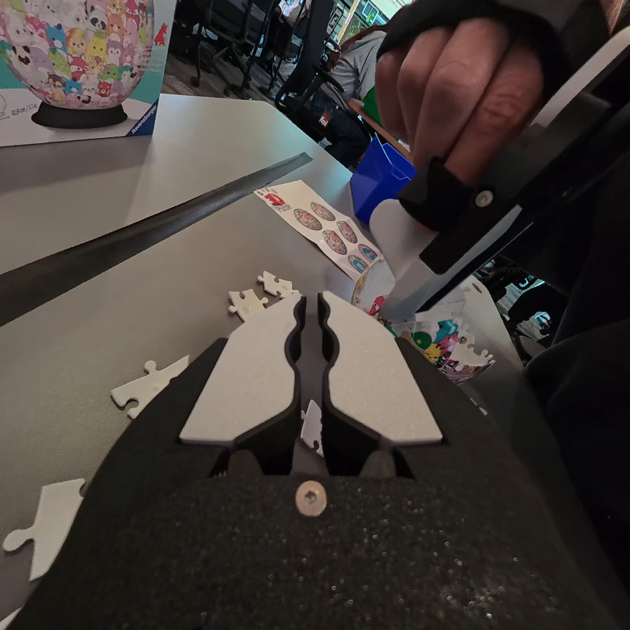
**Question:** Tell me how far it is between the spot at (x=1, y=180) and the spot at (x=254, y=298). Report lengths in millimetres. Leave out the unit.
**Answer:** 172

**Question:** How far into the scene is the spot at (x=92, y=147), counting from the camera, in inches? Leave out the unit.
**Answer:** 8.9

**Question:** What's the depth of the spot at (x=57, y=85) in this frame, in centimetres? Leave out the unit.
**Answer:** 18.4

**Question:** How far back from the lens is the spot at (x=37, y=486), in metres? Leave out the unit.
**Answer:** 0.103

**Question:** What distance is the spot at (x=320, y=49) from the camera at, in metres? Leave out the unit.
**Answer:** 1.781

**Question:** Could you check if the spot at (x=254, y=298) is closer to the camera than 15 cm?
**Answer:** No.

